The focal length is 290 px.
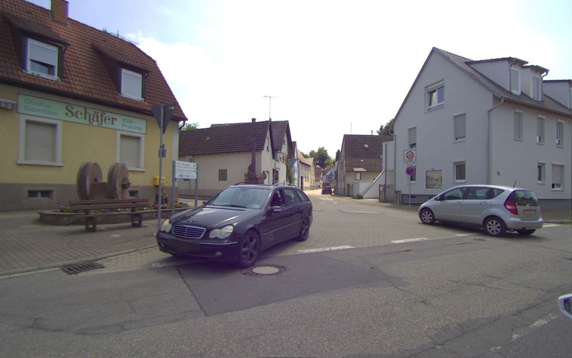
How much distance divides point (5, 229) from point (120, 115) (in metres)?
8.15

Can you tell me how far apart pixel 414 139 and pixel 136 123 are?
64.5ft

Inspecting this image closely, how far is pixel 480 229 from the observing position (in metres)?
10.2

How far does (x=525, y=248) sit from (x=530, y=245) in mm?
620

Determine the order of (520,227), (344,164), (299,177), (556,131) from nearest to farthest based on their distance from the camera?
(520,227), (556,131), (344,164), (299,177)

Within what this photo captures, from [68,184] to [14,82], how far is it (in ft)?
13.4

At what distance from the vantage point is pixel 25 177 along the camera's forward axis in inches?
449

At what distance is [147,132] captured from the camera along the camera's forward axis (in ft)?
50.1

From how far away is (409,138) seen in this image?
78.5ft

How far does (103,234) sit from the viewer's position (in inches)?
277

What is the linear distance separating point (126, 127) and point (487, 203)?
15.6 metres

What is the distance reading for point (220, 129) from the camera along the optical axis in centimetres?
2890

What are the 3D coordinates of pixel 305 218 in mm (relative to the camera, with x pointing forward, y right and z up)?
(7841, 456, -948)

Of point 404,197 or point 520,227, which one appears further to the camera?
point 404,197

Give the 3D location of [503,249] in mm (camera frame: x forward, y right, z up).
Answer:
(6770, 4965, -1514)

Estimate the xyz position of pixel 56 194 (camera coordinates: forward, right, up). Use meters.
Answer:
(12.14, -9.58, -0.55)

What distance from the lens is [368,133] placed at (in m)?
47.8

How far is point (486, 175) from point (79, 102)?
21736mm

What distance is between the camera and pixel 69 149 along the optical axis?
1254 centimetres

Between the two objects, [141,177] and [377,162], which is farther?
[377,162]

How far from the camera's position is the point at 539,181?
1983 centimetres

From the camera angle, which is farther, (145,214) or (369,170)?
(369,170)

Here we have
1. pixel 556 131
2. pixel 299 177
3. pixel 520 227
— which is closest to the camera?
pixel 520 227
